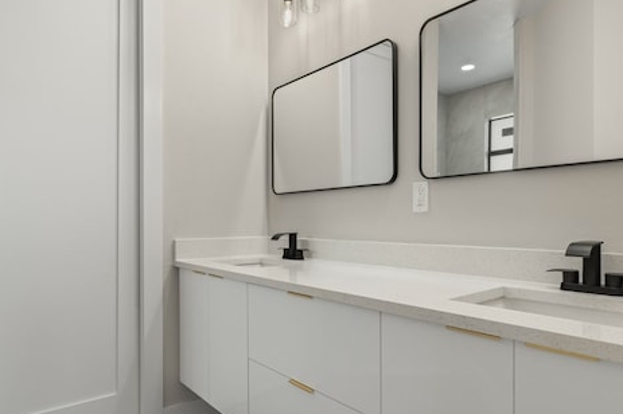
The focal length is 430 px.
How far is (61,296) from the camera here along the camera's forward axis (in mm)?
1834

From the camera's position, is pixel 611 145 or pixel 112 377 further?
pixel 112 377

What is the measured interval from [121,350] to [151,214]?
2.05 ft

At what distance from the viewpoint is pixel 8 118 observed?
174cm

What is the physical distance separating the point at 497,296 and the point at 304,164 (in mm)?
1207

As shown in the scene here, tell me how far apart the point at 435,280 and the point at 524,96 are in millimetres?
651

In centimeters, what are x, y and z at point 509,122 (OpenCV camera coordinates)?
(64, -27, 138)

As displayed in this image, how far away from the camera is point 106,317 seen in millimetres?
1942

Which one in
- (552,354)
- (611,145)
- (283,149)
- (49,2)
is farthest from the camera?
(283,149)

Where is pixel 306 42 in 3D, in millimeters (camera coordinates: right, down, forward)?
(-23, -824, 2217)

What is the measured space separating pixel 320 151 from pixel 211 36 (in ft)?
2.68

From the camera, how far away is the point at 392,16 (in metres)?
1.80

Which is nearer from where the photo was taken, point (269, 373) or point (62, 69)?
point (269, 373)

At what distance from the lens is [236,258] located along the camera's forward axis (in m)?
2.19

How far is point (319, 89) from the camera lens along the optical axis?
6.90ft

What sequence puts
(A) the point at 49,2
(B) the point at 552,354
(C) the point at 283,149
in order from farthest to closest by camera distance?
(C) the point at 283,149, (A) the point at 49,2, (B) the point at 552,354

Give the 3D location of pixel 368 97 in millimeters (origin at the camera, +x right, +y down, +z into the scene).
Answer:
(245, -469, 1874)

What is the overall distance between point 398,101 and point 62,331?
1.68m

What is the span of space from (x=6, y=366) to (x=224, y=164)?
4.07 feet

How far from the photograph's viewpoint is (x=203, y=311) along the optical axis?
1873 millimetres

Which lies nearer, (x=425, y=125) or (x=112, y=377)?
(x=425, y=125)

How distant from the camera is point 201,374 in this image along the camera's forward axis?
6.21 feet

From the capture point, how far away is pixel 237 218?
2306 mm
